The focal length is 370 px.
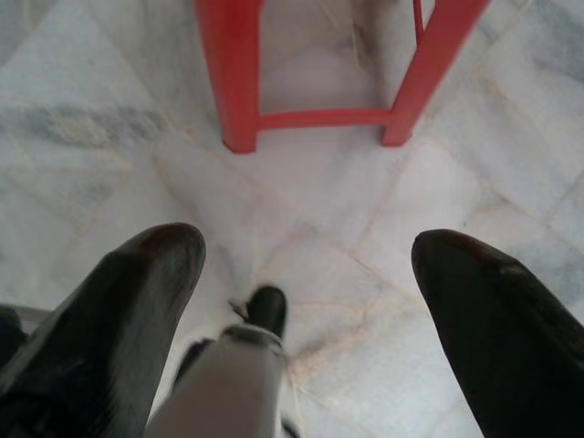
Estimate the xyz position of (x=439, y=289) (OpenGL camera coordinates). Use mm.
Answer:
(38, -19, -90)

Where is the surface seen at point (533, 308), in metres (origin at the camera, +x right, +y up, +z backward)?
(0.043, -0.016, -0.062)

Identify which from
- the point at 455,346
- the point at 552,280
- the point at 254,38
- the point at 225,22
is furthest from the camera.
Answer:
the point at 552,280

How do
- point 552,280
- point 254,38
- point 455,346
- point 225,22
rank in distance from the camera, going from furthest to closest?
point 552,280, point 254,38, point 225,22, point 455,346

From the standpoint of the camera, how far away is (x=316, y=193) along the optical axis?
64.9 centimetres

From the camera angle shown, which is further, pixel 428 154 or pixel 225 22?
pixel 428 154

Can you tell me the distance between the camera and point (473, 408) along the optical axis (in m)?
0.076

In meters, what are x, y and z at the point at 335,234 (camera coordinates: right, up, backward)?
(0.082, -0.034, -0.642)

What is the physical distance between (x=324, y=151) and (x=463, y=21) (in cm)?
33.3

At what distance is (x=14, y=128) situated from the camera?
0.678m

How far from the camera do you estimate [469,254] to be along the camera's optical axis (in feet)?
0.260

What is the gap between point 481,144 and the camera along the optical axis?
2.153 ft

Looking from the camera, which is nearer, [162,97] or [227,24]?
[227,24]

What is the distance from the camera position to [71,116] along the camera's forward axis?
67.6cm

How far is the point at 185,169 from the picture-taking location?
25.90 inches

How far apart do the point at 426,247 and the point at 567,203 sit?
72.1 centimetres

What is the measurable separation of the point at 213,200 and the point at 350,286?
28.7cm

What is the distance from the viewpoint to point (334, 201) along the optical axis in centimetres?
64.7

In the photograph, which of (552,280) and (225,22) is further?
(552,280)

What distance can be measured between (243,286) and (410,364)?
0.318 metres

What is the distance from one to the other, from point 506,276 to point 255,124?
1.655 ft

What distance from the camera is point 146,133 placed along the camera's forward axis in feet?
2.187

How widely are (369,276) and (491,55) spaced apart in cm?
47.1
